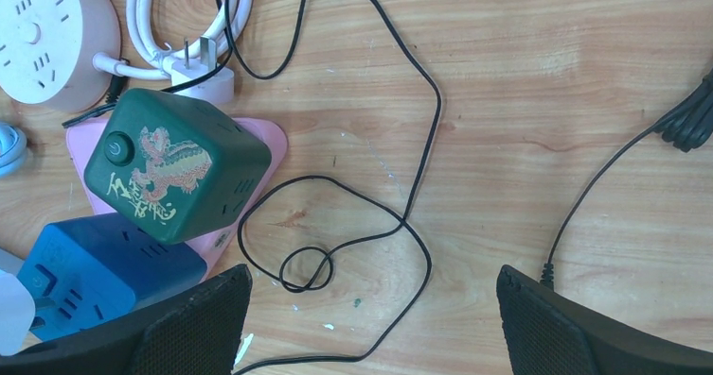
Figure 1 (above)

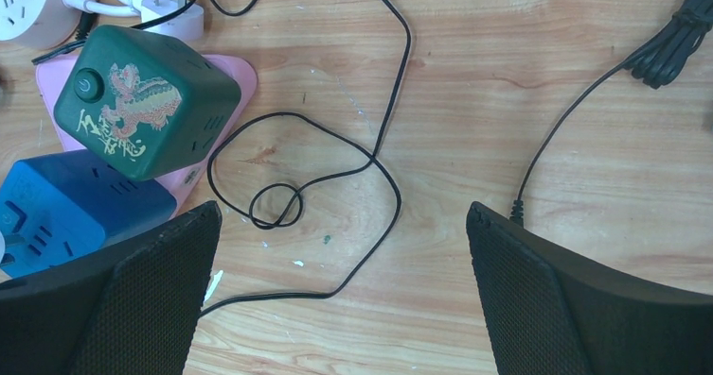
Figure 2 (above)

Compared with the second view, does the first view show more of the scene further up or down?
up

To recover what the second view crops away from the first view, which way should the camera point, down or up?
up

